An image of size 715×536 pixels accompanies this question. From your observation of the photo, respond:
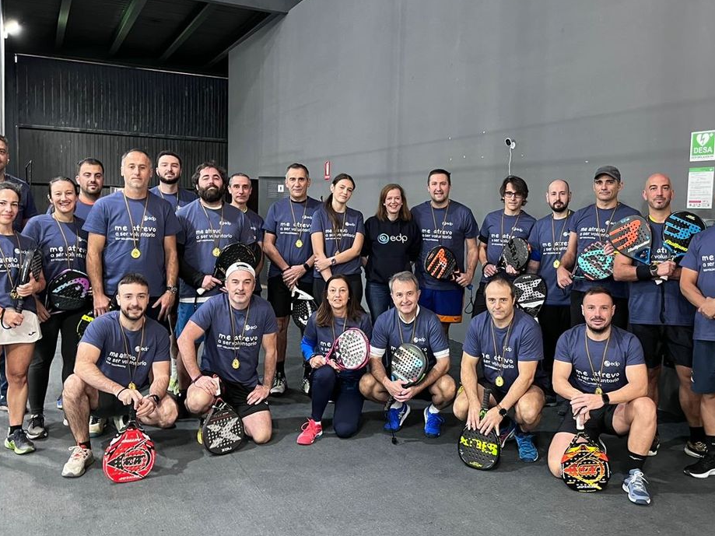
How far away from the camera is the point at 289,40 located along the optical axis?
10488 mm

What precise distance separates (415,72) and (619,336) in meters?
4.71

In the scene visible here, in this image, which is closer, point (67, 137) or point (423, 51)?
point (423, 51)

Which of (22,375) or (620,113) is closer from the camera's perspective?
(22,375)

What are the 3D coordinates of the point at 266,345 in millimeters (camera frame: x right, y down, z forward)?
(-547, 470, 3942)

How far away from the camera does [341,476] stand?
332 centimetres

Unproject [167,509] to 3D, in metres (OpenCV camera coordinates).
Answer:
(-0.85, 1.08, 2.94)

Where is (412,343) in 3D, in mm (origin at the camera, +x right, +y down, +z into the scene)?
(338, 459, 3909)

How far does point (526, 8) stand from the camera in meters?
5.57

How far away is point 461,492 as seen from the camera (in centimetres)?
313

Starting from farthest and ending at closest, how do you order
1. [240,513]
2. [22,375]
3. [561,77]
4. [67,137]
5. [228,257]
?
[67,137] → [561,77] → [228,257] → [22,375] → [240,513]

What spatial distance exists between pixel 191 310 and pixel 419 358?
5.57 ft

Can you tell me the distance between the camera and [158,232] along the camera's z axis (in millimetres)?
3997

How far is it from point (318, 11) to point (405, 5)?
2.59 meters

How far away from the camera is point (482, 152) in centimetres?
620

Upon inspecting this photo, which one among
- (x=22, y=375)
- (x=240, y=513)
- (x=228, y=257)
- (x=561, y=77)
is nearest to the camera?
(x=240, y=513)

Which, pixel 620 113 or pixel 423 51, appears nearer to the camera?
pixel 620 113

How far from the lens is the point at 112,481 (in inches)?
128

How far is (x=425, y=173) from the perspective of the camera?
713 cm

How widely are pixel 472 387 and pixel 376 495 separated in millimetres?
893

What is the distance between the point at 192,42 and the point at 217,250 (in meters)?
10.4

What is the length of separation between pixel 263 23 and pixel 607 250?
9242 millimetres

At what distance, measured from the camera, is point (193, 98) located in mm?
15265
